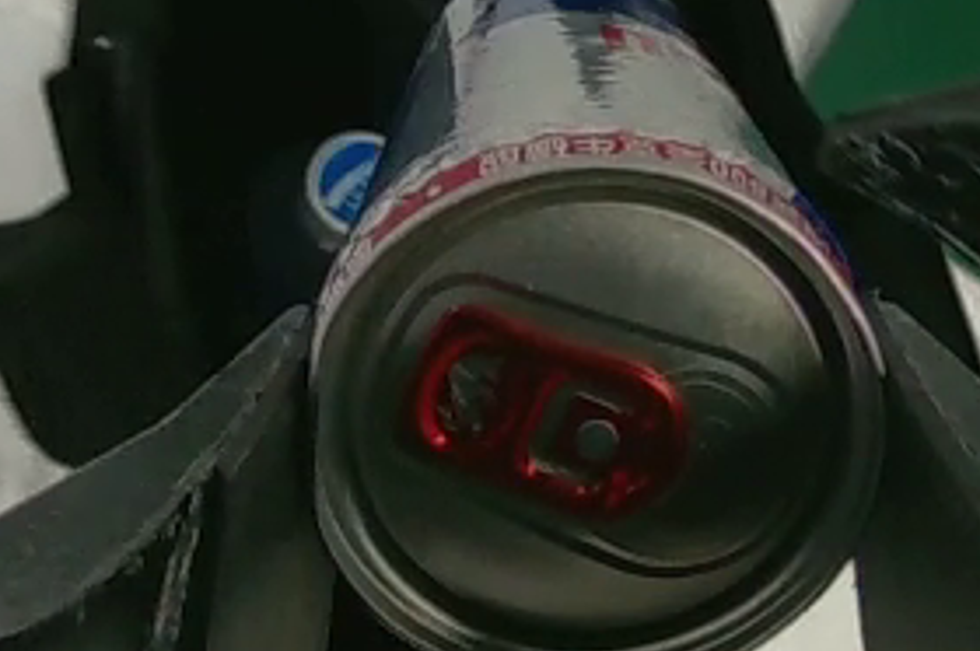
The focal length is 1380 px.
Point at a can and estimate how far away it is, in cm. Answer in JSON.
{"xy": [593, 351], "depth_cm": 11.4}
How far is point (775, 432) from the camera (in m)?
0.118
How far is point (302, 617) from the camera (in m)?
0.115
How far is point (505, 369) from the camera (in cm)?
11.6
